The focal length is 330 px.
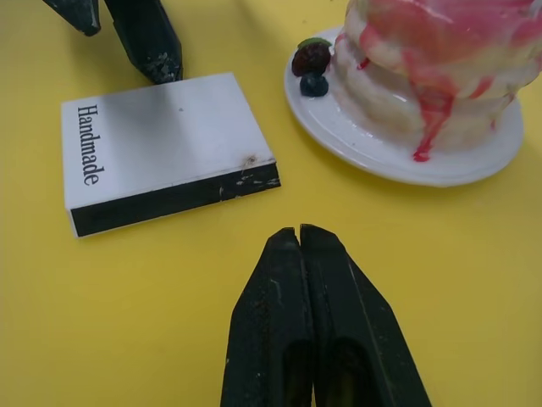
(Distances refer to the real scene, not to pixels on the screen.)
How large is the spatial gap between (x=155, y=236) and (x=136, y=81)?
9.7 centimetres

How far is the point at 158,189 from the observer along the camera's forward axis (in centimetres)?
13.1

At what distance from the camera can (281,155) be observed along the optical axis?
0.155 meters

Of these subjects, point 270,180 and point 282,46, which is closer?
point 270,180

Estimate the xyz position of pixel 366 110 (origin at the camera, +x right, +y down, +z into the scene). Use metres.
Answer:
(0.042, -0.041, 0.146)

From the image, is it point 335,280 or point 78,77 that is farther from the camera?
point 78,77

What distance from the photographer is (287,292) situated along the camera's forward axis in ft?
0.215

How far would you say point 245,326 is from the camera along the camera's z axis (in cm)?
6.1

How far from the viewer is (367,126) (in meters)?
0.148

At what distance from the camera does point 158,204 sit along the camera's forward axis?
131mm

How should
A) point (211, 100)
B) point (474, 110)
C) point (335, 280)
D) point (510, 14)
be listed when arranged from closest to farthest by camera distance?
point (335, 280) → point (510, 14) → point (474, 110) → point (211, 100)

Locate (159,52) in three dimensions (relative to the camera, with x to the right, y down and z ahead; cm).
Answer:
(-5.7, -7.8, 17.0)

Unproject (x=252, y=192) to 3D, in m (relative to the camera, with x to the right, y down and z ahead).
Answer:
(-0.007, -0.005, 0.142)

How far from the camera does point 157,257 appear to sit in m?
0.122

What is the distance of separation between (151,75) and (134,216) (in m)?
0.084

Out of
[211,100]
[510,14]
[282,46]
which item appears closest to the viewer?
[510,14]

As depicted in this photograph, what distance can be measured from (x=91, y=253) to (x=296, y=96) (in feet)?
0.377

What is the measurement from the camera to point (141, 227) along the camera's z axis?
0.421 feet

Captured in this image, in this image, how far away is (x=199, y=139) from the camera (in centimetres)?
14.9

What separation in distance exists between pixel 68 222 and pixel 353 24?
0.467 ft

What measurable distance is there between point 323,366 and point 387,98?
0.113 m

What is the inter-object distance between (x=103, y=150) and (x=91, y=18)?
0.051 m

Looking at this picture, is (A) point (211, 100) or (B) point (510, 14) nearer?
(B) point (510, 14)
